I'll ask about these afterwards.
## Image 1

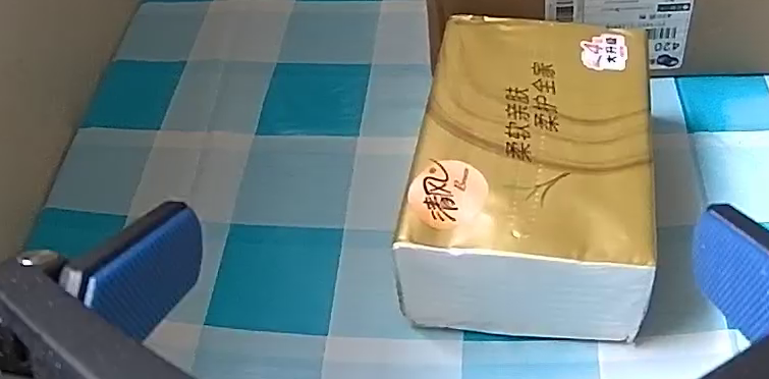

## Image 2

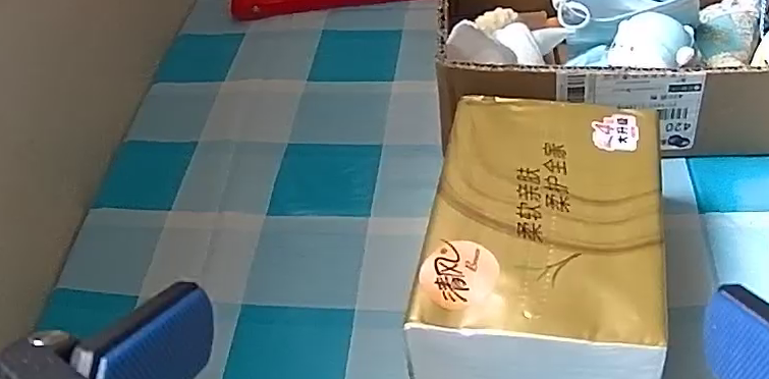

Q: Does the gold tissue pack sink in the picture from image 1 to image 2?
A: Yes.
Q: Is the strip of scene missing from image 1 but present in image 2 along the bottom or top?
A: Top.
